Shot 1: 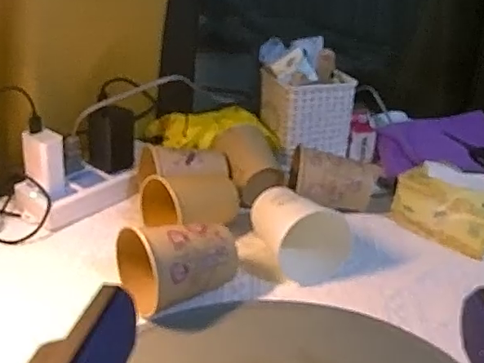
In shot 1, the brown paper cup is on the left.
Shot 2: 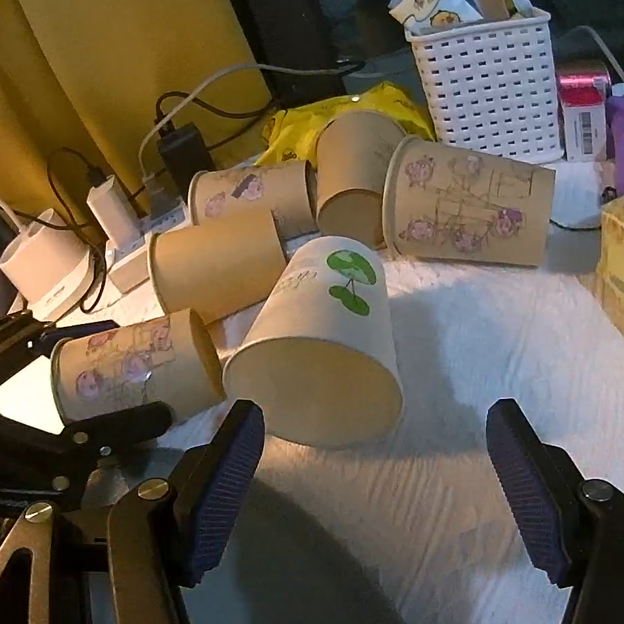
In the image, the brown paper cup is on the right.
